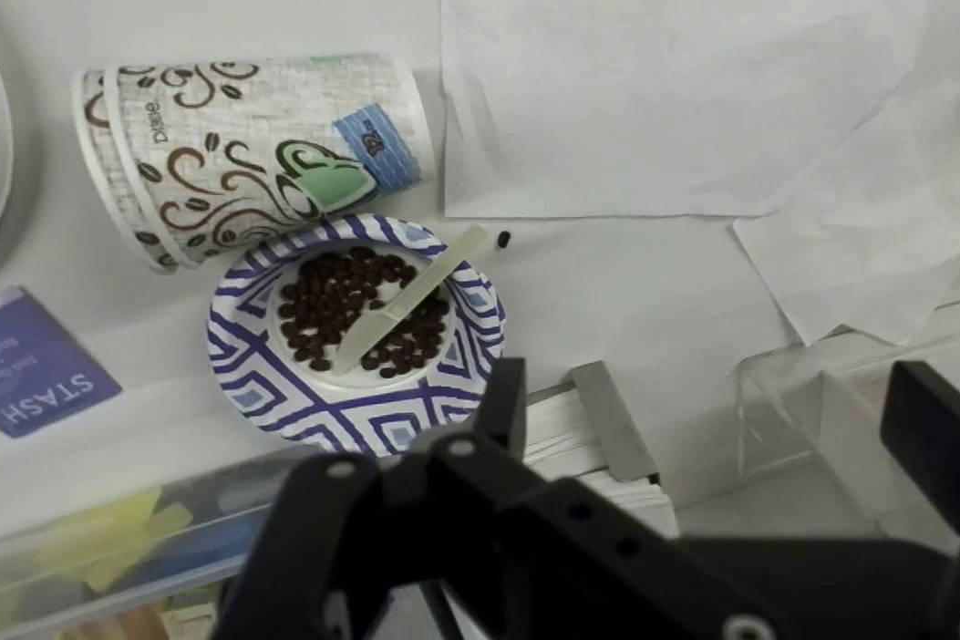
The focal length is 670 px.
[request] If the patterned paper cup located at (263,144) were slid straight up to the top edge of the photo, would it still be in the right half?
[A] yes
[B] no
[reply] [B] no
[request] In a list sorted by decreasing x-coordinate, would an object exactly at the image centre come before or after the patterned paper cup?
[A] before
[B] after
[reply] [A] before
